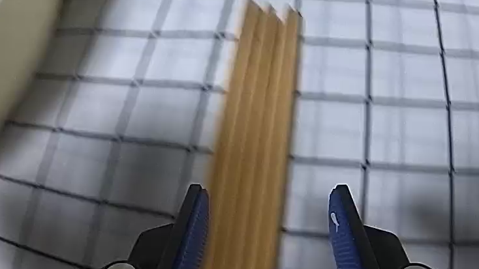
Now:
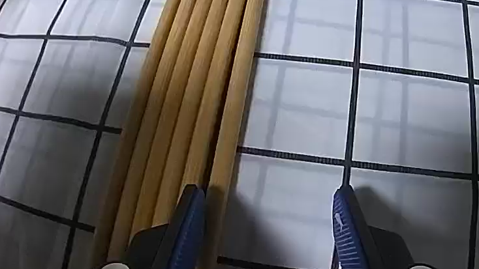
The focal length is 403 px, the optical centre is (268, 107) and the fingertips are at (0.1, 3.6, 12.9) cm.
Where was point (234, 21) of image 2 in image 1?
[271, 132]
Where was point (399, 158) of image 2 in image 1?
[397, 228]
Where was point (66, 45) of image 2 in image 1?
[137, 149]
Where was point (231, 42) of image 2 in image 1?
[269, 148]
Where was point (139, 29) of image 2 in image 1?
[198, 138]
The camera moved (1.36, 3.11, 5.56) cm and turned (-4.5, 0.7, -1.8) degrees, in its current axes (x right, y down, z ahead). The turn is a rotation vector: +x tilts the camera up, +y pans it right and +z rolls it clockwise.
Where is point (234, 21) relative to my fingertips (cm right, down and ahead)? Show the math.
In image 1: (271, 132)
Lens distortion: small
With the camera's turn undone = (271, 132) rotated by (4.5, -0.7, 1.8) degrees = (266, 100)
Disparity in y = 100 - 21 = 79 px
Pixels from centre = 100 - 107 = -7 px
Depth = (focal length × move down - pixels from centre × move ahead) / disparity = (403 × 3.11 - (-7) × 5.56) / 79 = (1253.33 - (-38.92)) / 79 = 1292.25 / 79 = 16.4 cm
Right of the camera = (x - centre x) × depth / focal length = (234 - 268) × 16.4 / 403 = -1.4 cm
Down from the camera = (y - centre y) × depth / focal length = (21 - 107) × 16.4 / 403 = -3.5 cm
Offset = (right, down, depth) - fingertips = (-1.4, -3.5, 16.4) - (0.1, 3.6, 12.9) = (-1.5, -7.1, 3.5) cm
If I closed now, would that point be between the fingertips? no
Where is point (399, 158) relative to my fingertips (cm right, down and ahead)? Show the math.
In image 1: (397, 228)
Lens distortion: too large to triangulate
Estimated depth ≈ 13.6 cm
Right of the camera ≈ 4.6 cm
Down from the camera ≈ 1.8 cm
Offset = (right, down, depth) - fingertips = (4.6, 1.8, 13.6) - (0.1, 3.6, 12.9) = (4.5, -1.8, 0.7) cm
If I closed now, would that point be between the fingertips? maybe
